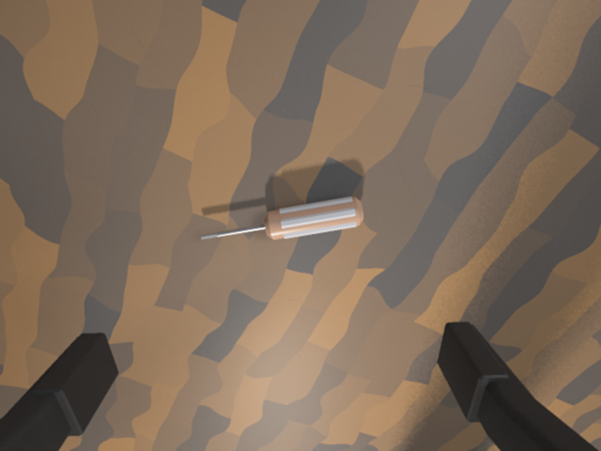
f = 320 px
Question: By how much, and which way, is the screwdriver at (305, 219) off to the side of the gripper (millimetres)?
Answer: 12 mm right

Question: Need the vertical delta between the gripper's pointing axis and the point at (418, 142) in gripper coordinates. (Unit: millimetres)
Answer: 50 mm up

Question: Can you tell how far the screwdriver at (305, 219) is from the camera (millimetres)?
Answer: ~180 mm

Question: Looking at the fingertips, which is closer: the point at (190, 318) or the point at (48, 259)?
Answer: the point at (190, 318)

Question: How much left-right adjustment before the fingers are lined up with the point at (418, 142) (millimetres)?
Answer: 77 mm right

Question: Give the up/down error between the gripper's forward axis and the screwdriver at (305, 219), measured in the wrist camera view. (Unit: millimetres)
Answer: 10 mm up

